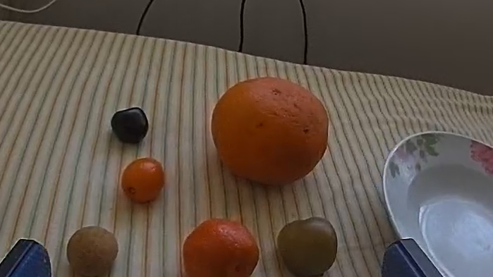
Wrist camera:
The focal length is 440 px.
Quick check: width of the large orange at (269, 125)? No need to be exact. Write numbers in words.
Seven centimetres
Seen from the camera, which is farther off, the large orange at (269, 125) or the small orange fruit at (218, 252)?
The large orange
